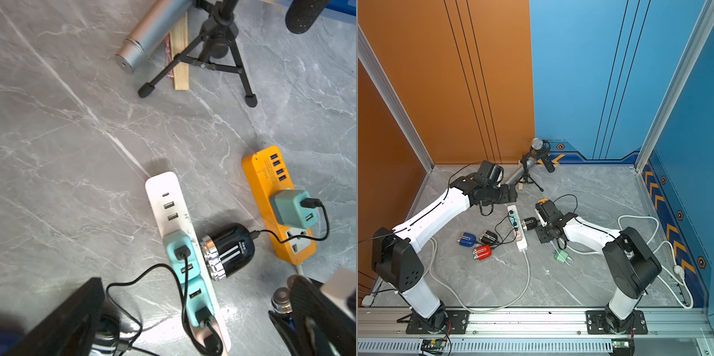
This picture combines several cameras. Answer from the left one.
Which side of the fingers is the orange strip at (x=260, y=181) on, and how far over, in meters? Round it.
right 0.09 meters
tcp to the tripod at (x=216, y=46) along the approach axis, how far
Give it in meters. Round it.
about 0.19 meters
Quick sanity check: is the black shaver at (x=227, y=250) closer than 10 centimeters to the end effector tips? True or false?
false
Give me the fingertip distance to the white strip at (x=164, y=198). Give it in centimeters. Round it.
about 16 centimeters
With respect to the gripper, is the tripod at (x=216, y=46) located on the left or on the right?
right
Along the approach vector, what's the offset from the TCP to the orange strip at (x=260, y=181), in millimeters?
about 182 millimeters
